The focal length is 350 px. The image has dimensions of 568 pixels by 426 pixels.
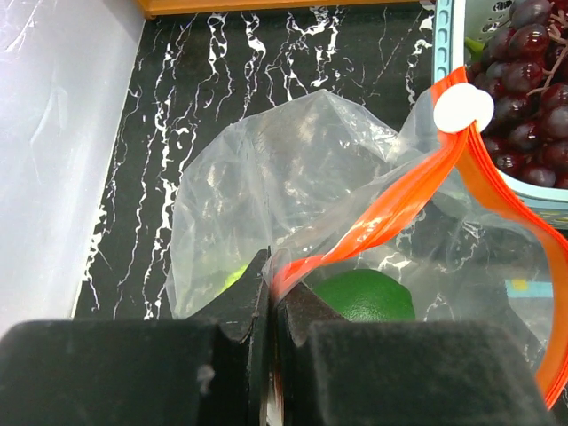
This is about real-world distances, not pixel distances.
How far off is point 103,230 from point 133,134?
0.438 ft

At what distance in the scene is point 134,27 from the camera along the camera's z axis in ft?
1.633

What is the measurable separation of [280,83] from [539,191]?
12.66 inches

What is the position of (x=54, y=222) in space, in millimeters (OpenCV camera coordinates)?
(-277, 8, 429)

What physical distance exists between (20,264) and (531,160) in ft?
1.632

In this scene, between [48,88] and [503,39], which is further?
[48,88]

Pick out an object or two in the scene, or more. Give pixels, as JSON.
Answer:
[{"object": "lime-green fruit", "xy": [232, 277]}, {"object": "dark green avocado", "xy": [364, 297]}]

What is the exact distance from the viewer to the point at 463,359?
31 millimetres

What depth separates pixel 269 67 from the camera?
0.451 metres

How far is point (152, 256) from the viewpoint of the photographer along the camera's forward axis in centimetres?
42.8

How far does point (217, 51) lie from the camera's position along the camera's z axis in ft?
1.542

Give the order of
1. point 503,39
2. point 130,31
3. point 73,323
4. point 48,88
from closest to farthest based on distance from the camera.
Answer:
point 73,323 → point 503,39 → point 48,88 → point 130,31

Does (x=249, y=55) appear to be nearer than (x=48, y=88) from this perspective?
No

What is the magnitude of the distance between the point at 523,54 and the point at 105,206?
17.98 inches

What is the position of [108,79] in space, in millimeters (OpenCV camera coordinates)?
(-235, -190, 480)

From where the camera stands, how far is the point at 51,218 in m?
0.425

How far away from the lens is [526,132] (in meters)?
0.218

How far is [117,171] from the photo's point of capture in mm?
460
